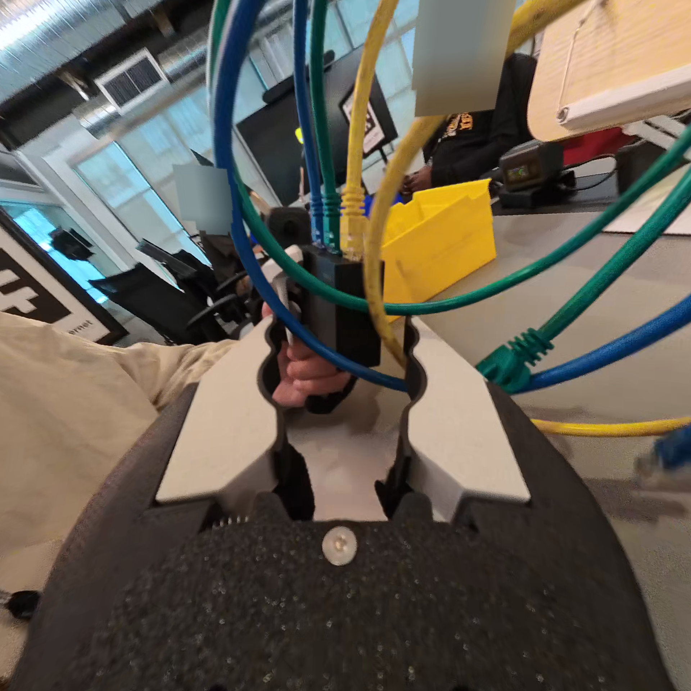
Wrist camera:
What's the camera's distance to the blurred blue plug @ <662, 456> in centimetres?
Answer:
Around 14.9 cm.
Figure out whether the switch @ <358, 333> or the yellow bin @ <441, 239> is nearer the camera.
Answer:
The switch is closer.
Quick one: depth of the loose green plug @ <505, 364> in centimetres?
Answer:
The camera is 11.7 cm from the loose green plug @ <505, 364>.
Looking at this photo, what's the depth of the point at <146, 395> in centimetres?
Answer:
37.9 cm.
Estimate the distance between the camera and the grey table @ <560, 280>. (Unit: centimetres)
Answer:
That's 30.2 cm.
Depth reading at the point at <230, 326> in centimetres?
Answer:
Maybe 310.6 cm.
